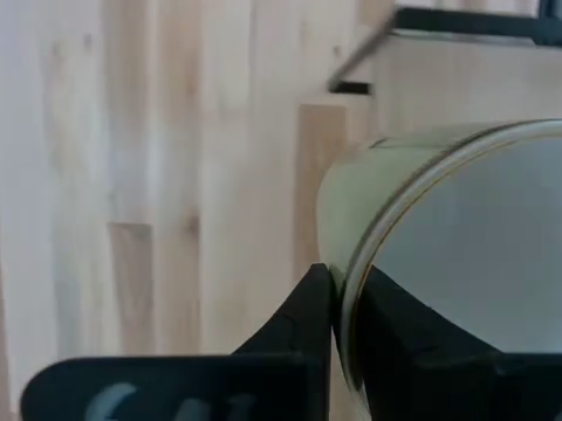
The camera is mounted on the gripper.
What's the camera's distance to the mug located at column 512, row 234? ~12 cm.
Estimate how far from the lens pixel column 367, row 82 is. ~35 cm.
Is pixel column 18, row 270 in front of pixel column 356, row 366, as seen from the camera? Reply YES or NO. NO.
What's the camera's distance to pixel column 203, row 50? ~34 cm.
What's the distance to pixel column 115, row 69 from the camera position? ~34 cm.
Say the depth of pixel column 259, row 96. ~35 cm.
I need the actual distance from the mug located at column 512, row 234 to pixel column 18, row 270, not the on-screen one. ~39 cm.
